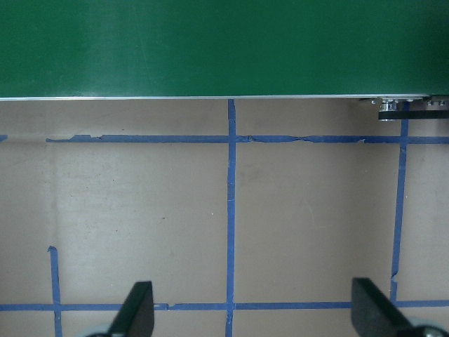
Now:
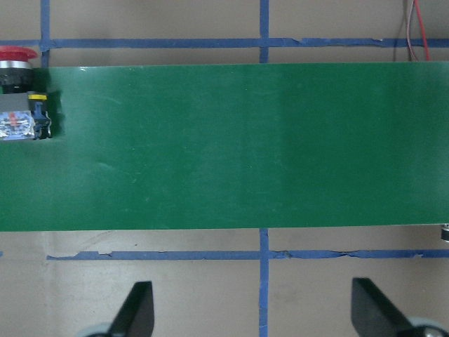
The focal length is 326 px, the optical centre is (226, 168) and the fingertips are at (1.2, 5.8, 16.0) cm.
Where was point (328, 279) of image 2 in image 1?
[286, 160]
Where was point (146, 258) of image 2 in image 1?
[132, 140]
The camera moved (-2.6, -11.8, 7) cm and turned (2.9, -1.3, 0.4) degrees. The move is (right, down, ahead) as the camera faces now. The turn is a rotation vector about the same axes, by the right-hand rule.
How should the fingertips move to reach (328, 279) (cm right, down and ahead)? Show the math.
In image 1: (286, 160)
Lens distortion: small
Corrected for the turn = (286, 160) rotated by (-2.9, 1.3, -0.4) degrees = (294, 176)
Shift in y = 176 - 279 = -103 px
Pixels from centre = 176 - 168 = 8 px
Depth = (focal length * move down - pixels from centre * move ahead) / shift = (326 * (-11.8) - 8 * 7) / (-103) = (-3846.8 - 56) / (-103) = -3902.8 / (-103) = 37.9 cm
Right of the camera = (x - centre x) * depth / focal length = (328 - 226) * 37.9 / 326 = 11.9 cm
Down from the camera = (y - centre y) * depth / focal length = (279 - 168) * 37.9 / 326 = 12.9 cm
From the fingertips = (right, down, depth) - fingertips = (11.9, 12.9, 37.9) - (1.2, 5.8, 16.0) = (10.7, 7.1, 21.9) cm
Between the fingers? no
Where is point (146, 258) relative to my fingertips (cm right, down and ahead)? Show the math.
In image 1: (132, 140)
Lens distortion: small
Corrected for the turn = (132, 140) rotated by (-2.9, 1.3, -0.4) degrees = (140, 157)
Shift in y = 157 - 258 = -101 px
Pixels from centre = 157 - 168 = -11 px
Depth = (focal length * move down - pixels from centre * move ahead) / shift = (326 * (-11.8) - (-11) * 7) / (-101) = (-3846.8 - (-77)) / (-101) = -3769.8 / (-101) = 37.3 cm
Right of the camera ≈ -9.0 cm
Down from the camera ≈ 10.2 cm
From the fingertips = (right, down, depth) - fingertips = (-9.0, 10.2, 37.3) - (1.2, 5.8, 16.0) = (-10.2, 4.4, 21.3) cm
Between the fingers? no
